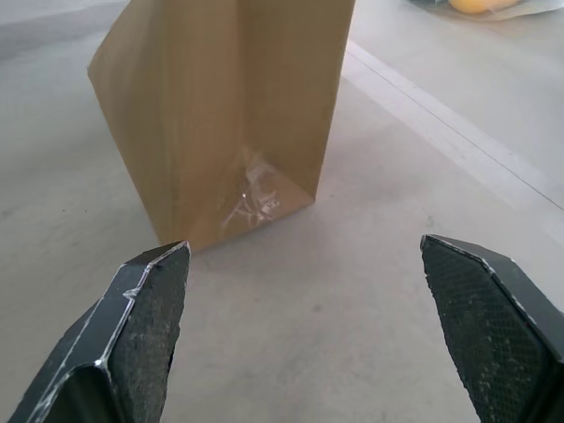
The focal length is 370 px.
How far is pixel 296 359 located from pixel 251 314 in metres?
0.030

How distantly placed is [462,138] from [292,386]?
0.240 m

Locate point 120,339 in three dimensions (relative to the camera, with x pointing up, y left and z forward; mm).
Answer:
(-21, 27, 60)

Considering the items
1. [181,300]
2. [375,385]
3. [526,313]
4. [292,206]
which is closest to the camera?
[526,313]

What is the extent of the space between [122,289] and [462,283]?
0.071 meters

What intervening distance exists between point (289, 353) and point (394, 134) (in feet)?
0.640

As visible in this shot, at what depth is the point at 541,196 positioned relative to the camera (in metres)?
0.266

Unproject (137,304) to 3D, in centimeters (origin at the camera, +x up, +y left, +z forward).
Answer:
(-1.7, 2.6, 6.6)

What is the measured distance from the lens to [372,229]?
221 mm

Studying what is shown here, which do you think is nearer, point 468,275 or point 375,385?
point 468,275

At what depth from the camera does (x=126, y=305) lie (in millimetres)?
64

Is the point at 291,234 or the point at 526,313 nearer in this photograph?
the point at 526,313

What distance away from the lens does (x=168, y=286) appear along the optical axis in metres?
0.084

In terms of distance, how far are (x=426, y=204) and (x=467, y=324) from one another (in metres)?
0.171

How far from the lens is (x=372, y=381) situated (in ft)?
0.523

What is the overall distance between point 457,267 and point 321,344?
0.102 m

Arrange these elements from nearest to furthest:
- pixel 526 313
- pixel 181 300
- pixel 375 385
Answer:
pixel 526 313 → pixel 181 300 → pixel 375 385

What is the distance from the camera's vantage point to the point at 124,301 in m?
0.065

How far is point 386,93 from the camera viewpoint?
0.334 meters

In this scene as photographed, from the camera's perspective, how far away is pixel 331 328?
177 millimetres

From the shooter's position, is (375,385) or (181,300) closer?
(181,300)

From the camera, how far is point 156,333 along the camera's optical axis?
7.5 centimetres

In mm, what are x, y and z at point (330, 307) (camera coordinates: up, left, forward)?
(-48, -24, 185)
